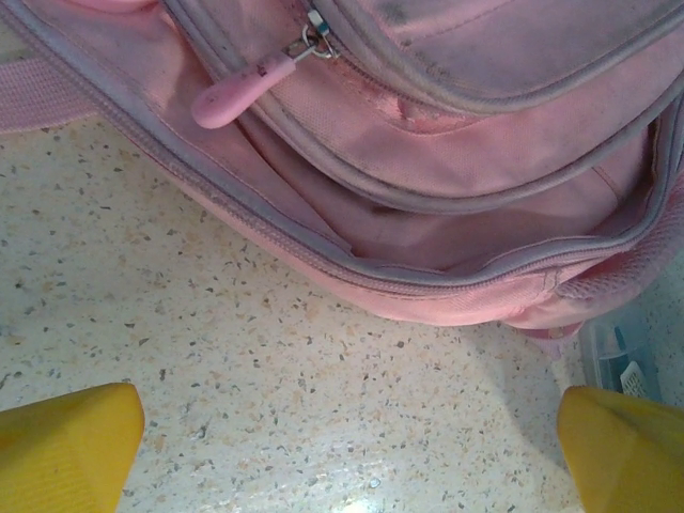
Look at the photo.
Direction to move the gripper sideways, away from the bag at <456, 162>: left.
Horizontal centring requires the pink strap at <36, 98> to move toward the right.
